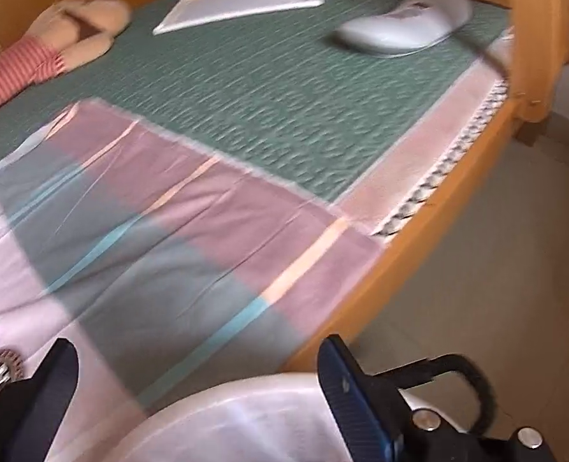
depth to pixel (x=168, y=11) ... 119.2 centimetres
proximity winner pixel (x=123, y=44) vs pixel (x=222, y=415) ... pixel (x=222, y=415)
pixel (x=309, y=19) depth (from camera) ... 89.3 centimetres
